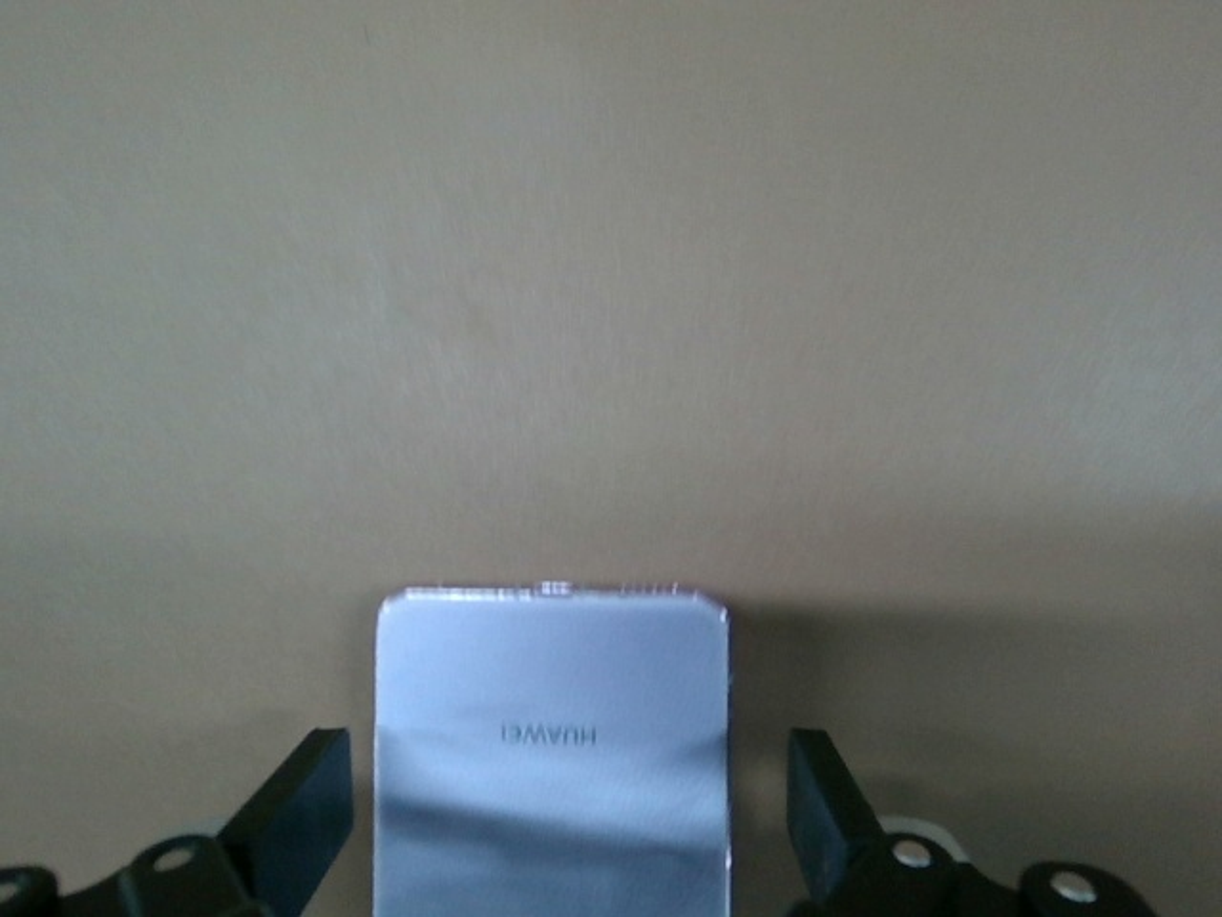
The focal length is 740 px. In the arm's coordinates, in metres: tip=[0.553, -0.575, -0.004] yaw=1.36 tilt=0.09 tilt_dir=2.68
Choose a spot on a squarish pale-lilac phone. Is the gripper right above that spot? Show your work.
Squarish pale-lilac phone: pixel (552, 755)
Where the gripper would land: (570, 746)
Gap right in the image: about -0.004 m
Gap up in the image: about 0.003 m
Image right, in the arm's axes = (cos(yaw), sin(yaw)) = (cos(1.36), sin(1.36)) = (0.209, 0.978)
Image up, in the arm's axes = (-sin(yaw), cos(yaw)) = (-0.978, 0.209)
Move = gap right * image right + gap up * image up = -0.004 * (0.209, 0.978) + 0.003 * (-0.978, 0.209) = (-0.004, -0.003) m
Goal = tip + move = (0.553, -0.575) + (-0.004, -0.003) = (0.549, -0.578) m
Distance to move = sqrt((-0.004)^2 + (-0.003)^2) = 0.005 m
Lined up (within 0.02 m)? 0.005 < 0.02, so yes
